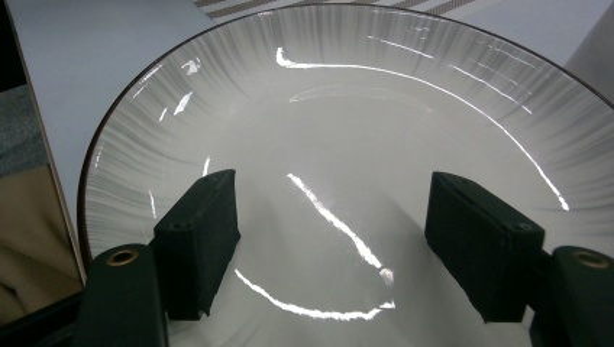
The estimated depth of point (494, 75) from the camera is 145 millimeters.
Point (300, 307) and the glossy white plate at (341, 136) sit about 76 millimeters from each other.
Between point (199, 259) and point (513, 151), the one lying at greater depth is point (513, 151).
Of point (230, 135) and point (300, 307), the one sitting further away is point (230, 135).
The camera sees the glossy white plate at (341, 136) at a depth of 143 millimeters.
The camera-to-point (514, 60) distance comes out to 140 millimeters.
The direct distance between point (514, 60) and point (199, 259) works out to 154 millimeters.
